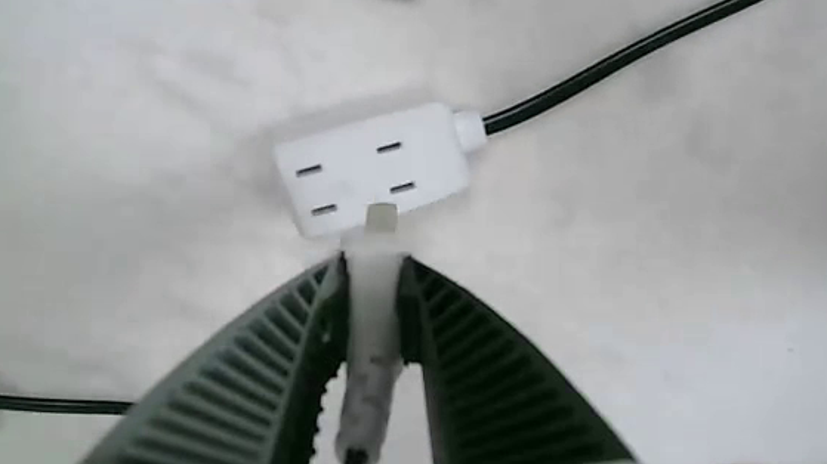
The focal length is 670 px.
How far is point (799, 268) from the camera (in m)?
0.21
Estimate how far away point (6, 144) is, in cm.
17.9
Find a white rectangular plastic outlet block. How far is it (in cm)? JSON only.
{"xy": [401, 157], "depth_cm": 18.5}
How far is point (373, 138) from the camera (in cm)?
18.2
